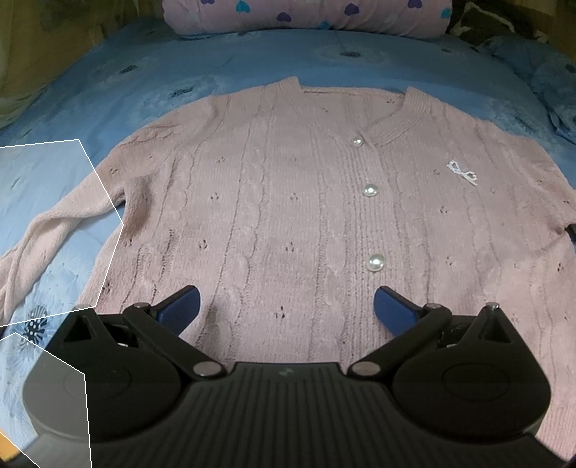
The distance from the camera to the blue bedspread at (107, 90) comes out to 0.476 m.
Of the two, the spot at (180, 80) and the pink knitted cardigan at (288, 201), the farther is the spot at (180, 80).
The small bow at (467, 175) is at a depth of 0.229 m.
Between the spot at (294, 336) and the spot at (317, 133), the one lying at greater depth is the spot at (317, 133).
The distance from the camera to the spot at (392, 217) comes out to 0.200 m.
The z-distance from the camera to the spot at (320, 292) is 0.172 m.
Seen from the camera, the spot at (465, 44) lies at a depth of 0.630 m.
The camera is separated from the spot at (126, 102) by 0.405 m.
